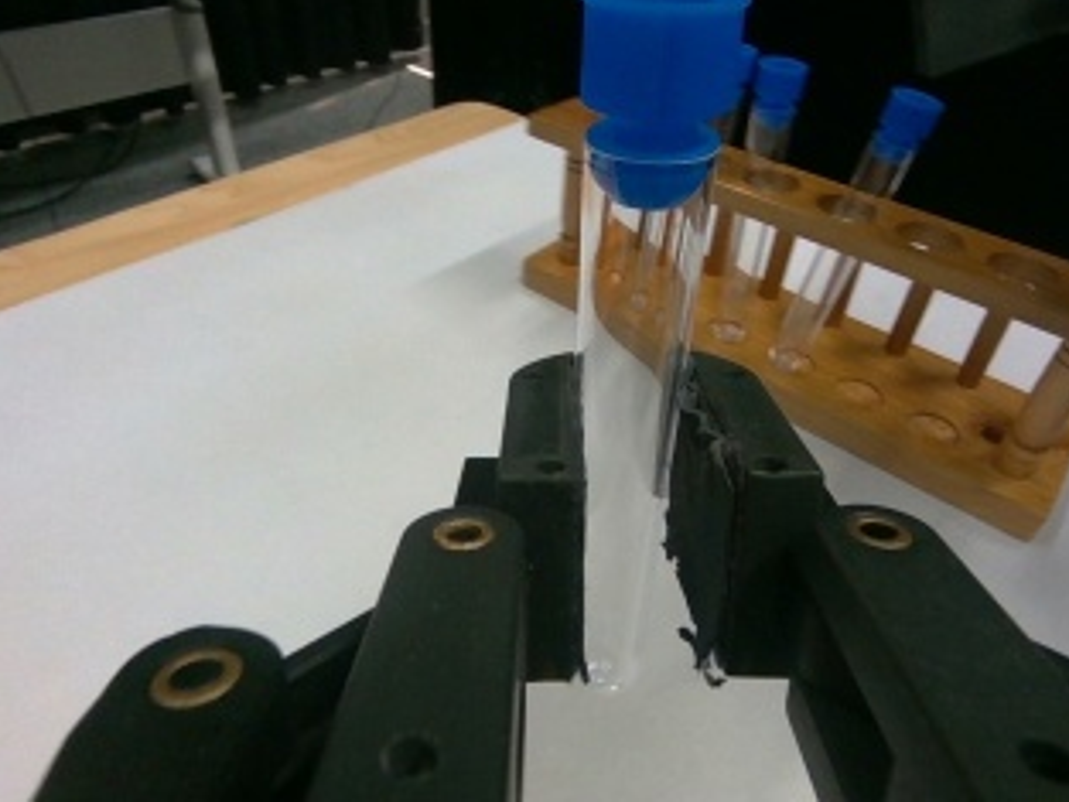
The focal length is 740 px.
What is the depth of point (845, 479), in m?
0.28
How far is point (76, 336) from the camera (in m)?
0.32
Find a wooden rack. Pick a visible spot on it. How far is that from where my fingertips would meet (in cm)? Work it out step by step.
Where the fingertips would meet: pixel (620, 443), depth ≈ 11.4 cm
Wooden rack: pixel (975, 438), depth ≈ 28.0 cm
Forward = object depth - fingertip depth = 28.0 - 11.4 = 16.6 cm
Right of the fingertips ≈ 14.9 cm
Down from the fingertips ≈ 0.9 cm
Straight-line distance = √(forward² + right² + down²) = √(16.6² + 14.9² + 0.9²) = 22.3 cm
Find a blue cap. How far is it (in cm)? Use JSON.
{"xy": [910, 110], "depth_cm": 23.5}
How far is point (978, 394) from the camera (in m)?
0.30
